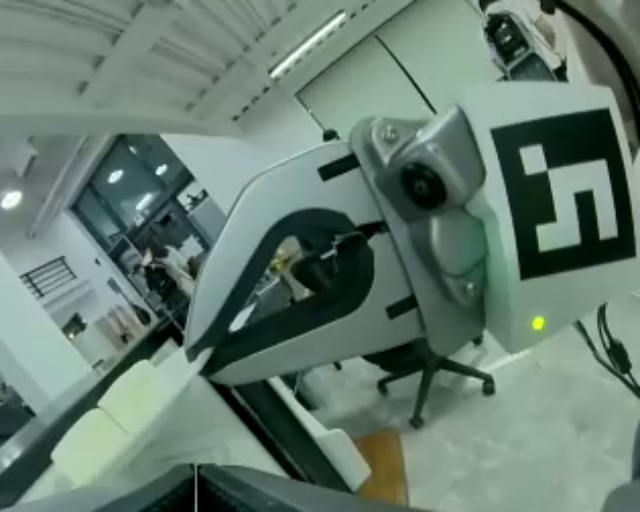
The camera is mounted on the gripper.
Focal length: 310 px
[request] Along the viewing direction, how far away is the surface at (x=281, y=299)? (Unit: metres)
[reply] 1.84 m.
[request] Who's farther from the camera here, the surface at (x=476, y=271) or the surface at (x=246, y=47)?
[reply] The surface at (x=246, y=47).
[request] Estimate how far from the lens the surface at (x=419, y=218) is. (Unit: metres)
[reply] 0.15 m.
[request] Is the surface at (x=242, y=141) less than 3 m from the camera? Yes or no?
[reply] No.
